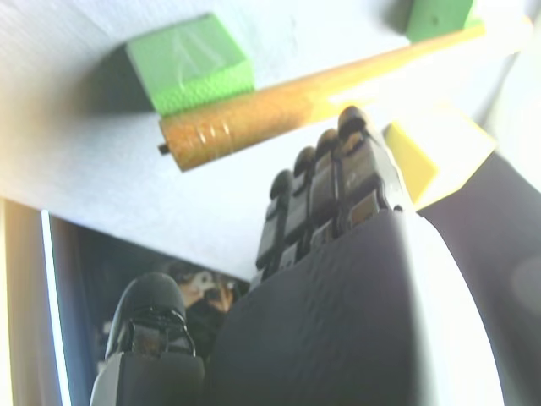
What's the range from the camera to the spot at pixel (64, 169)? Tell me briefly.
19.7 cm, roughly.
which one is more distant the spot at pixel (134, 107) or the spot at pixel (204, 134)
Tell me briefly.
The spot at pixel (134, 107) is deeper.
Could you estimate how far the spot at pixel (79, 205) is from the camera? Tell me briefly.
Maybe 22.7 cm.
Calculate the distance from the spot at pixel (116, 31) to the spot at pixel (134, 107). Tell me briefly.
Roughly 4.8 cm in a straight line.
Not the pixel distance, the real one: how far is the spot at pixel (143, 51) from the spot at pixel (79, 205)? Tell me briefly.
I get 14.8 cm.
Tell me the distance from the camera to the spot at pixel (143, 51). Tell me briefly.
14.6 cm or so.
How far are the spot at pixel (374, 69) and the spot at pixel (64, 169) from each other? Tell me briefly.
About 22.0 cm.
